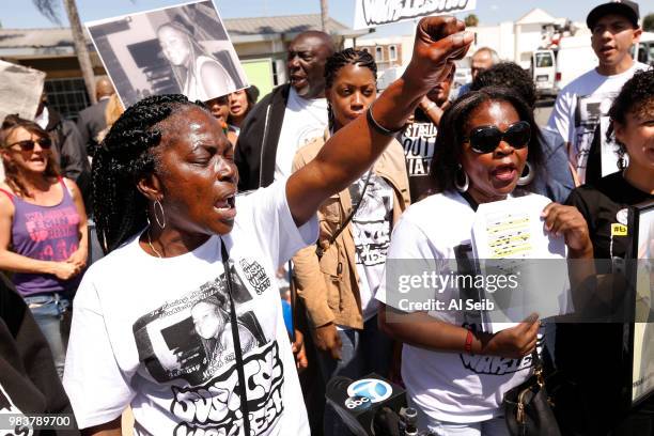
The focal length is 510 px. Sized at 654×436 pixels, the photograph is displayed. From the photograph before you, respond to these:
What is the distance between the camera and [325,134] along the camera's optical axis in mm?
2484

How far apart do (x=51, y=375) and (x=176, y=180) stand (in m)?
0.57

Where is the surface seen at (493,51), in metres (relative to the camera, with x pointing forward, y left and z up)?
(5.68, -1.85, 1.85)

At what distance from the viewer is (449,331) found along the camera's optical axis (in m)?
1.72

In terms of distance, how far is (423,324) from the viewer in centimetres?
177

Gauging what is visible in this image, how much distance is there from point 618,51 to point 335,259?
8.01 feet

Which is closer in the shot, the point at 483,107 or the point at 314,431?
the point at 483,107

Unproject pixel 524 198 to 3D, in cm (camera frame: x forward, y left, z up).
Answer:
(171, -66, 7)

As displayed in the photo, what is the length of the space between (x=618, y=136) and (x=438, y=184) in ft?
2.60

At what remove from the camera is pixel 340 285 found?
7.87 ft

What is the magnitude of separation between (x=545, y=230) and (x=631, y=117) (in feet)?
2.25

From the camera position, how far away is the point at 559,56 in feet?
66.9

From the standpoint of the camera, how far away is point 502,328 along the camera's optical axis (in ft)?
5.41

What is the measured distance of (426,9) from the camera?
267cm

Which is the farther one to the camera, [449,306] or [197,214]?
[449,306]

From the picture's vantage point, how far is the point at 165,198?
1.38 m

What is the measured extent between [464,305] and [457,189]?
42 cm

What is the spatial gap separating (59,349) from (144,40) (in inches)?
78.0

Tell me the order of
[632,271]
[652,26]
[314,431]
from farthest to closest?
[652,26], [314,431], [632,271]

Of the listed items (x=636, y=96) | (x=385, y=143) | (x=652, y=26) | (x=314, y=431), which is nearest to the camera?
(x=385, y=143)

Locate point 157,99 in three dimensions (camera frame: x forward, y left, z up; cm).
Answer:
(148, 49, 34)

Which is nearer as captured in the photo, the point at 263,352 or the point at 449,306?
the point at 263,352

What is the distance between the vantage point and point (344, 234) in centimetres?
239
